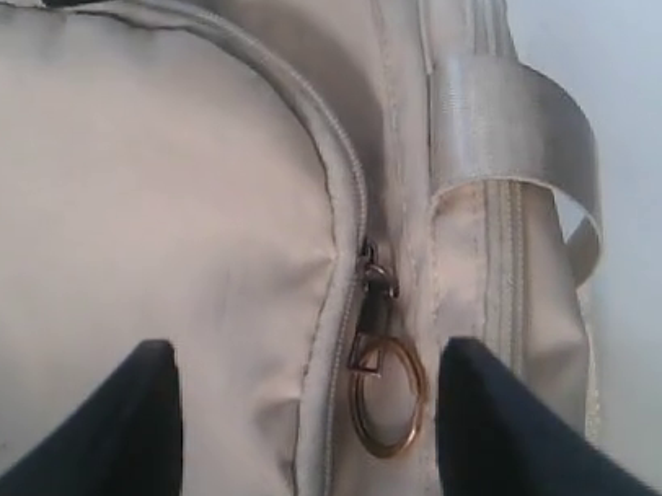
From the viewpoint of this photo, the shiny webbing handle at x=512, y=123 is 8 inches away.
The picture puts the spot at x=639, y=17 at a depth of 14 inches.
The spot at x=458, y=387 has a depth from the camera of 5 inches.
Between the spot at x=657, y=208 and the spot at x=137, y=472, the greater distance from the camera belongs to the spot at x=657, y=208.
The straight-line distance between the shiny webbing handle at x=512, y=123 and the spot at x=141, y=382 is 5 inches.
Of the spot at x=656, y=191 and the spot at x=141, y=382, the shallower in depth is the spot at x=141, y=382.
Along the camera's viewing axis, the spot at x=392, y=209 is 8 inches out.
